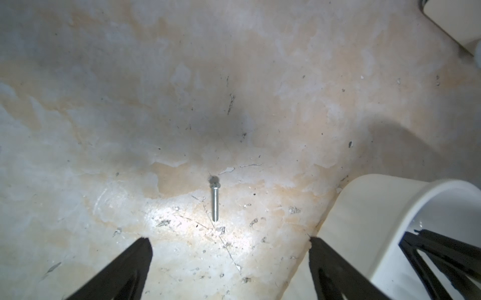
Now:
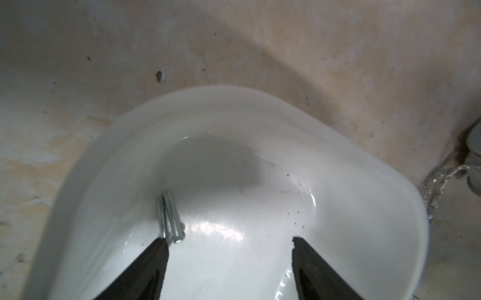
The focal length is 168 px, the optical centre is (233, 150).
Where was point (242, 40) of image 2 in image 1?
[396, 127]
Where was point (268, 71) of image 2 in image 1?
[406, 145]
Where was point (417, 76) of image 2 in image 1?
out of view
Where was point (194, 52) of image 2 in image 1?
[371, 132]
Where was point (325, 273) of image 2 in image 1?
on the gripper
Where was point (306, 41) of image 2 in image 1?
[430, 127]
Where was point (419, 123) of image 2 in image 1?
out of view
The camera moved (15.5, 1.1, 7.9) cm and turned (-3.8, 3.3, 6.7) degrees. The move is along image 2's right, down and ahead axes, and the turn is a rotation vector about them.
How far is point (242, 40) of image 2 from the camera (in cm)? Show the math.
Match in image 1: (396, 127)
Lens distortion: small, but non-square pixels can throw off triangulation
Depth by eye ~ 10.9 cm
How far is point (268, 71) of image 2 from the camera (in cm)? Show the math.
Match in image 1: (406, 145)
Lens distortion: small, but non-square pixels can throw off triangulation
Depth by eye ~ 11.7 cm
